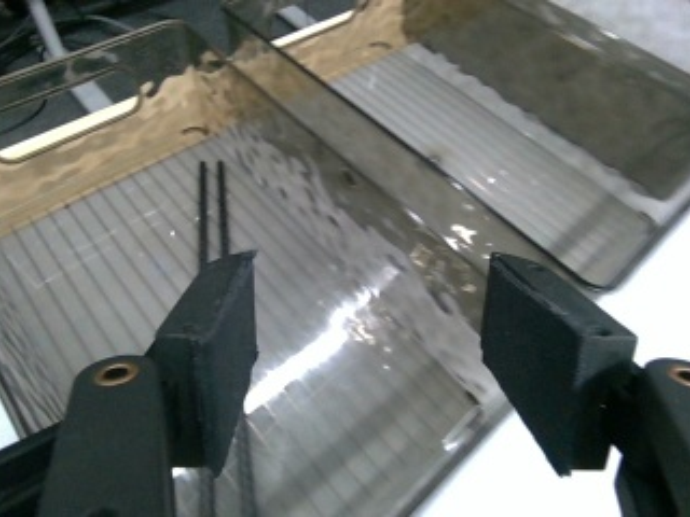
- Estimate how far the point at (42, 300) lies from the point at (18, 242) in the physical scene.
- approximately 0.044 metres
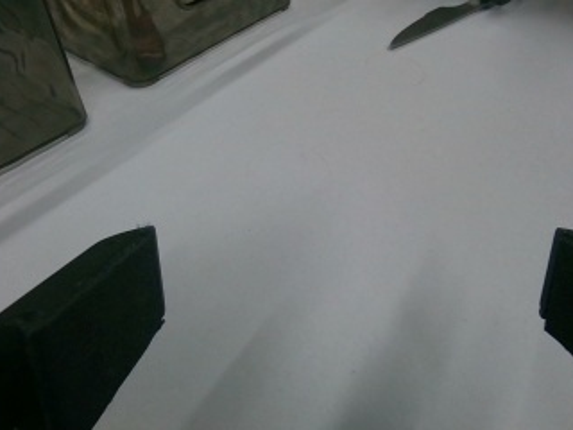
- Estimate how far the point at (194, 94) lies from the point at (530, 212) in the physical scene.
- approximately 0.188 metres
